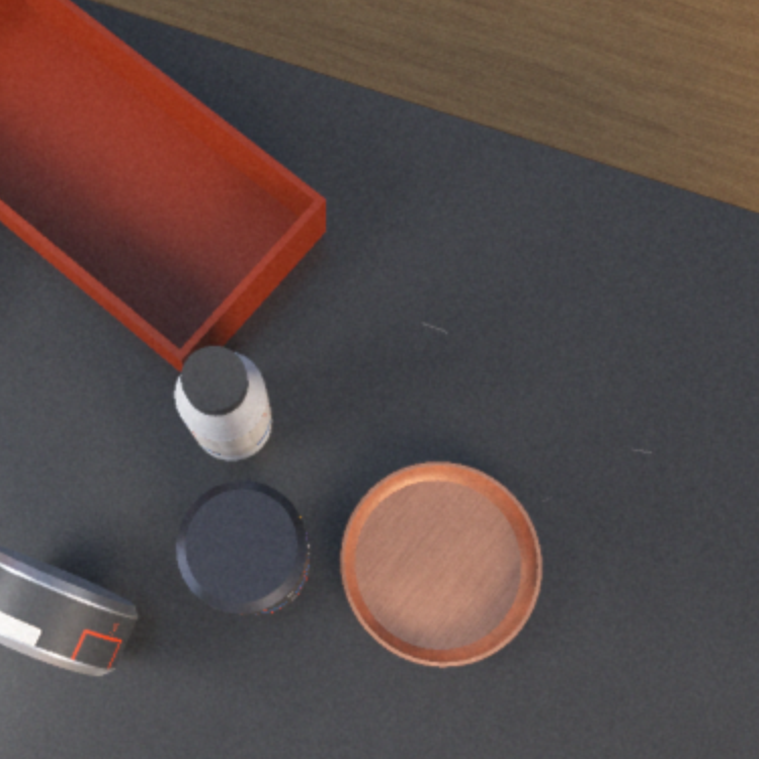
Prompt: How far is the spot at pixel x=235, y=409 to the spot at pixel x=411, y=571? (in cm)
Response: 14cm

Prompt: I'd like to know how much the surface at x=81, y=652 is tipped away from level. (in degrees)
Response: 47°

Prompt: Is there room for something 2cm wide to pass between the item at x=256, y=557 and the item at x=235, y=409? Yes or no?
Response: yes

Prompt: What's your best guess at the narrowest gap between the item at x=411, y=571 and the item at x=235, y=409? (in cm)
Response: 6cm

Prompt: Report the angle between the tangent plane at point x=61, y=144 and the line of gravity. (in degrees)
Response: 90°

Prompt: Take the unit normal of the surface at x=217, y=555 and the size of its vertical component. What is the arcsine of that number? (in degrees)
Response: 90°

